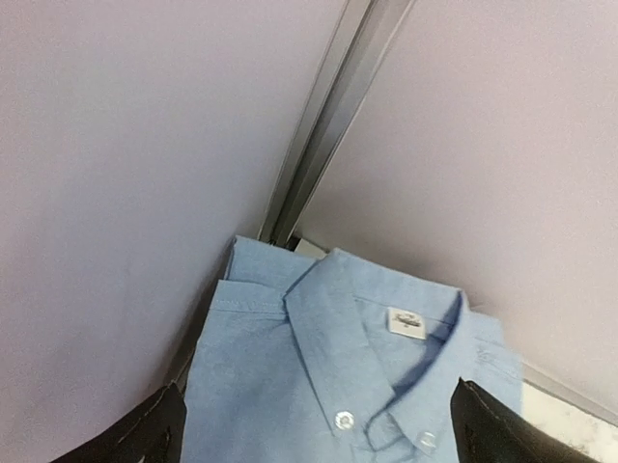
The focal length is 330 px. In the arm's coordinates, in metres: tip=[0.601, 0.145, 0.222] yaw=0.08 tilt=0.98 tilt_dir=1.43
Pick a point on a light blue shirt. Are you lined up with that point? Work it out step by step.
Light blue shirt: at (301, 376)
Where the gripper would land if it went straight down: (266, 405)
Gap right in the image ≈ 0.023 m
Gap up in the image ≈ 0.020 m
Image right, in the arm's axes = (cos(yaw), sin(yaw)) = (cos(0.08), sin(0.08)) = (0.997, 0.080)
Image up, in the arm's axes = (-sin(yaw), cos(yaw)) = (-0.080, 0.997)
Move = gap right × image right + gap up × image up = 0.023 × (0.997, 0.080) + 0.020 × (-0.080, 0.997) = (0.021, 0.022) m
Goal = tip + move = (0.601, 0.145) + (0.021, 0.022) = (0.622, 0.167) m
Distance to move = √(0.021² + 0.022²) = 0.030 m
Lined up (within 0.02 m)? 0.030 ≥ 0.02, so no
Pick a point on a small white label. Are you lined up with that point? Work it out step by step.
Small white label: at (408, 323)
Where the gripper would land if it went straight down: (266, 405)
Gap right in the image ≈ 0.103 m
Gap up in the image ≈ 0.058 m
Image right, in the arm's axes = (cos(yaw), sin(yaw)) = (cos(0.08), sin(0.08)) = (0.997, 0.080)
Image up, in the arm's axes = (-sin(yaw), cos(yaw)) = (-0.080, 0.997)
Move = gap right × image right + gap up × image up = 0.103 × (0.997, 0.080) + 0.058 × (-0.080, 0.997) = (0.098, 0.066) m
Goal = tip + move = (0.601, 0.145) + (0.098, 0.066) = (0.699, 0.211) m
Distance to move = √(0.098² + 0.066²) = 0.118 m
Lined up (within 0.02 m)? 0.118 ≥ 0.02, so no
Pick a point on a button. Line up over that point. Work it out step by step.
Button: at (344, 419)
Where the gripper would land if it went straight down: (266, 405)
Gap right in the image ≈ 0.050 m
Gap up in the image ≈ -0.009 m
Image right, in the arm's axes = (cos(yaw), sin(yaw)) = (cos(0.08), sin(0.08)) = (0.997, 0.080)
Image up, in the arm's axes = (-sin(yaw), cos(yaw)) = (-0.080, 0.997)
Move = gap right × image right + gap up × image up = 0.050 × (0.997, 0.080) + (-0.009) × (-0.080, 0.997) = (0.051, -0.005) m
Goal = tip + move = (0.601, 0.145) + (0.051, -0.005) = (0.652, 0.140) m
Distance to move = √(0.051² + (-0.005)²) = 0.051 m
Lined up already (within 0.02 m)? 0.051 ≥ 0.02, so no
